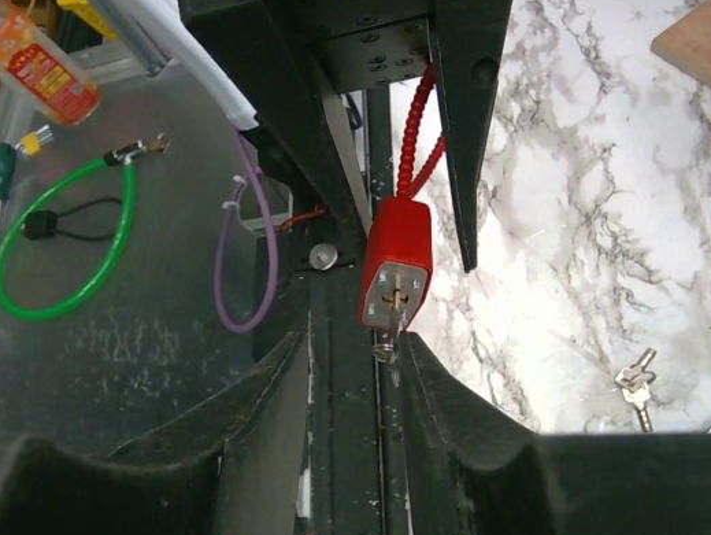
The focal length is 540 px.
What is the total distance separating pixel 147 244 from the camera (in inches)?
25.06

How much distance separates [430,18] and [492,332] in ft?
1.156

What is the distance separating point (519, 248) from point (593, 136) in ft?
0.465

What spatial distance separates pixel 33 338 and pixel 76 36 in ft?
5.325

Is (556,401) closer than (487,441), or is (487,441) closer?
(487,441)

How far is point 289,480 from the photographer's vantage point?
0.374 ft

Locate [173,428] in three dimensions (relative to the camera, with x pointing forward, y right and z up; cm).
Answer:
(8.5, -2.8, -2.5)

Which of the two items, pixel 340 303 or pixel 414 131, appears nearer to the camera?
pixel 414 131

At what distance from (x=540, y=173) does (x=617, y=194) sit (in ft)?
0.242

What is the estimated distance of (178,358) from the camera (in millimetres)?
561

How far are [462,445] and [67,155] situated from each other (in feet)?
2.651

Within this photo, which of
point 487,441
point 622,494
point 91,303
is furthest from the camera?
point 91,303

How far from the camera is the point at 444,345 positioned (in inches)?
19.05

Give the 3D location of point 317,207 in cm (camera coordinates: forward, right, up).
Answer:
(57.4, -4.0, 6.3)

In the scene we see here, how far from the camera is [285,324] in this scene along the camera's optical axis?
1.764 feet

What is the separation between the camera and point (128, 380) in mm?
568

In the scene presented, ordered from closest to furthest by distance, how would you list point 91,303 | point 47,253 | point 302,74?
point 302,74
point 91,303
point 47,253

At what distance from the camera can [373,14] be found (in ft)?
0.525

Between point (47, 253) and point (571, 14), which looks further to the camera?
point (47, 253)

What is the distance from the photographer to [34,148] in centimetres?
77.0

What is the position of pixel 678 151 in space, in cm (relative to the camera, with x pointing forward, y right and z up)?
(49.1, 30.4, 10.9)

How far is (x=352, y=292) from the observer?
53.3 cm

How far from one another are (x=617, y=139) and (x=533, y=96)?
100 millimetres
